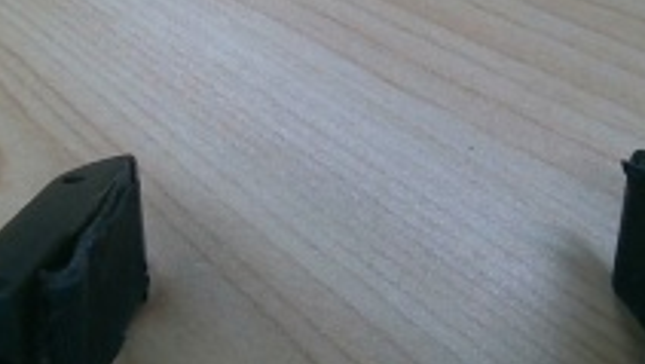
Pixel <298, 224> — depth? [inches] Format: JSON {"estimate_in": 4.3}
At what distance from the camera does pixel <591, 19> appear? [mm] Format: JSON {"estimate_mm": 128}
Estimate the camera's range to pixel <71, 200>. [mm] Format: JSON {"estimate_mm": 77}
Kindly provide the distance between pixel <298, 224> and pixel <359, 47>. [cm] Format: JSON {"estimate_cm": 3.8}
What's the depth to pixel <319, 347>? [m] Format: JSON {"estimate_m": 0.100}
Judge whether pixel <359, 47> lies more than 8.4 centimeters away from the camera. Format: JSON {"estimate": true}
